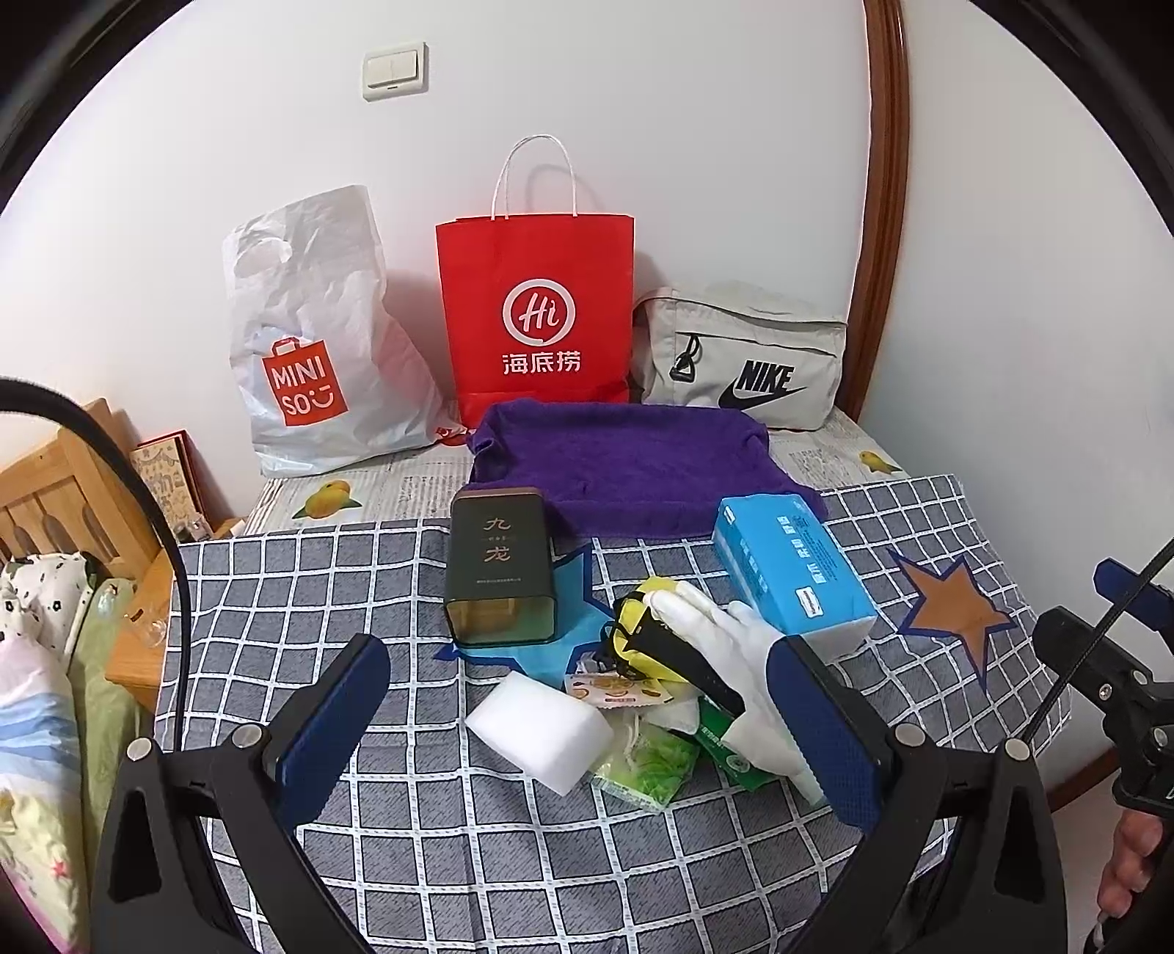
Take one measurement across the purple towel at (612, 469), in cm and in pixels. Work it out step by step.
Real size ≈ 34.3 cm
Edges: (473, 463), (790, 478)
Size in pixels = √((790 − 473)² + (478 − 463)²) = 317 px
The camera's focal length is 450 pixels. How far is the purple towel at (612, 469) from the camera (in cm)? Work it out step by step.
Distance from the camera = focal length × real size ÷ size in pixels = 450 × 34.3 ÷ 317 = 48.7 cm
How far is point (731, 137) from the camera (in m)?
0.486
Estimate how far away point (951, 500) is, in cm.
46.7
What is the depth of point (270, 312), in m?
0.347
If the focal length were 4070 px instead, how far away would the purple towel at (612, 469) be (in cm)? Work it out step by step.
Distance from the camera = focal length × real size ÷ size in pixels = 4070 × 34.3 ÷ 317 = 440.4 cm
